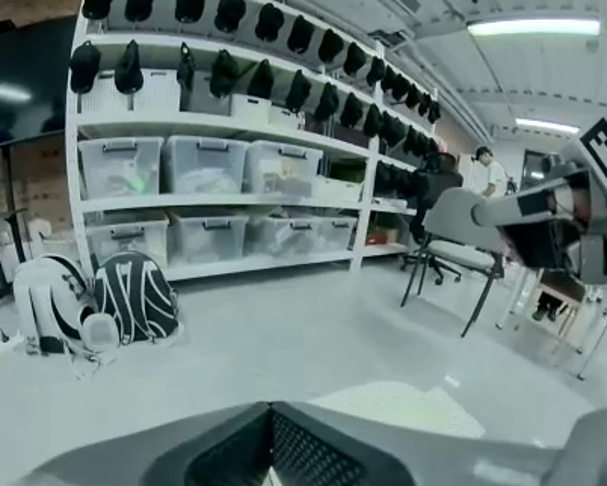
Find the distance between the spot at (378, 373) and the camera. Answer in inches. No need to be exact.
about 33 in
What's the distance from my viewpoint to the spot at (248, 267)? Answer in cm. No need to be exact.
about 142 cm
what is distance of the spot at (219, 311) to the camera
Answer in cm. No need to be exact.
about 110 cm
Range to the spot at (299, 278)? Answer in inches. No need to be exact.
about 66 in
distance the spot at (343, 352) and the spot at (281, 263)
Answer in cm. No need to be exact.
about 77 cm
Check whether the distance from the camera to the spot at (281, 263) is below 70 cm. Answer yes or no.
no
